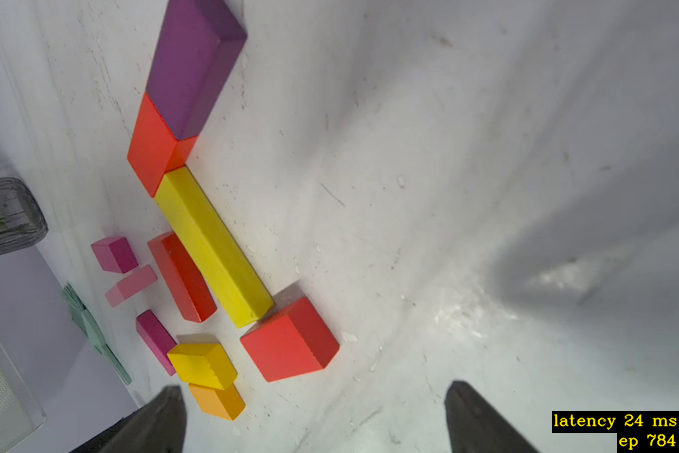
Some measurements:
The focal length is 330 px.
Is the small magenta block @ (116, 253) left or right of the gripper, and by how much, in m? 0.179 left
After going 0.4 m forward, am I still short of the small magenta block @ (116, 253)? no
